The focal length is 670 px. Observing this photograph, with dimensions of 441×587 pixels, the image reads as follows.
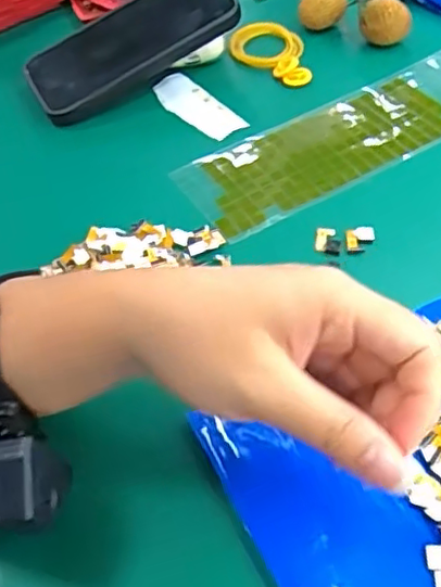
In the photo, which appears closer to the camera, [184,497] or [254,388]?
[254,388]

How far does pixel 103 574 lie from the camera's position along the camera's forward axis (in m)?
0.287

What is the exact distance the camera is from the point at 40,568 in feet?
0.941

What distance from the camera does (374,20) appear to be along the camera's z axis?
1.584ft

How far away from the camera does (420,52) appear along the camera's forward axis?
0.497 meters

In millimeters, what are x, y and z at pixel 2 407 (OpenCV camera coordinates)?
(-87, 45, 267)

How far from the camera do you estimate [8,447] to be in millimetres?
255

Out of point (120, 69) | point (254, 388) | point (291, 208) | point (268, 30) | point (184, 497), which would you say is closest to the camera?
point (254, 388)

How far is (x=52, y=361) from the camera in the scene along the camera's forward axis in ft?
0.828

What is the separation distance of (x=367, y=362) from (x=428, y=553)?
0.279 feet

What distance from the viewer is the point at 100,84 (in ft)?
1.494

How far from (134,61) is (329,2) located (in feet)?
0.535

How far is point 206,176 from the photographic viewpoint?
42.1 cm

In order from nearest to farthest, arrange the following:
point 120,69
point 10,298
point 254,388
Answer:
point 254,388
point 10,298
point 120,69

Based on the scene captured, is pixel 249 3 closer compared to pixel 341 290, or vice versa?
pixel 341 290

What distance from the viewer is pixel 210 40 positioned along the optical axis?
0.470m

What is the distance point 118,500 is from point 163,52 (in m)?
0.300

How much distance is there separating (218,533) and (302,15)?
0.391 metres

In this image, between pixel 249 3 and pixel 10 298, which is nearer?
pixel 10 298

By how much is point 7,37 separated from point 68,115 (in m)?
0.133

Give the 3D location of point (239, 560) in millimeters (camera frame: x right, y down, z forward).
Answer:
(7, 108, 288)

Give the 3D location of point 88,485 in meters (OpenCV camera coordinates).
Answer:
(-0.058, 0.083, 0.297)

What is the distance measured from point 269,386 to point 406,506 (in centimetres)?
10.7
